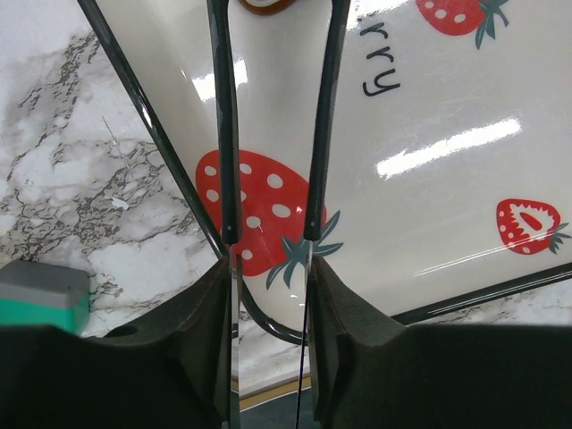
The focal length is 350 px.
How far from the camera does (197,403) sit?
6.9 cm

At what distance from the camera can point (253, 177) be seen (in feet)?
0.572

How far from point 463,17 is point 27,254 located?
0.826 feet

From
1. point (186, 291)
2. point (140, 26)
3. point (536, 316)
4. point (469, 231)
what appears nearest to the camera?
point (186, 291)

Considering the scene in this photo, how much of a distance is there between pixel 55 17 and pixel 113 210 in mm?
90

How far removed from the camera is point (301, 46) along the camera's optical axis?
0.148 metres

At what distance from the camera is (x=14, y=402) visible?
0.095 feet

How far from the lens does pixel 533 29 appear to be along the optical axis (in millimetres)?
147

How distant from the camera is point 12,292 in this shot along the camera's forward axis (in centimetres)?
18.4

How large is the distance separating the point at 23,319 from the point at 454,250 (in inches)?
9.49

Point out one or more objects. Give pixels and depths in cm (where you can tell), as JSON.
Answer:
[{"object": "strawberry tray", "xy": [429, 206], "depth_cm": 18.2}, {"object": "orange-brown cookie", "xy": [264, 4]}]

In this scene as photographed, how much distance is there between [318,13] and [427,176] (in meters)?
0.091

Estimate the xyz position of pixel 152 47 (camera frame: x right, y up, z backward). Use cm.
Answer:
(-5.7, 7.1, -14.4)

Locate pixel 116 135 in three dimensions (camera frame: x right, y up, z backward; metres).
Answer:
(-0.084, 0.040, -0.169)

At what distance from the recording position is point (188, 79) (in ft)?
0.503

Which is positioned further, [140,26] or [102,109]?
[102,109]

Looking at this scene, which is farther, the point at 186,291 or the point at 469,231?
the point at 469,231

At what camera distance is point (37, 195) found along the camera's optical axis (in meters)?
0.183
